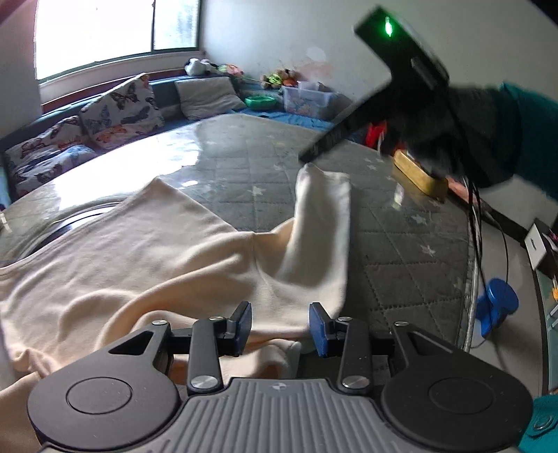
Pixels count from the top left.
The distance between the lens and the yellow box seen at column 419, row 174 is 15.8 inches.
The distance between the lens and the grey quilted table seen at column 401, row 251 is 10.3 inches.
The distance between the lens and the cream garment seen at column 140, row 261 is 8.8 inches.
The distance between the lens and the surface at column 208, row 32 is 87.2 inches.
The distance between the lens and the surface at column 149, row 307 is 6.7 inches.
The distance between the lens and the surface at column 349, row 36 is 61.0 inches.
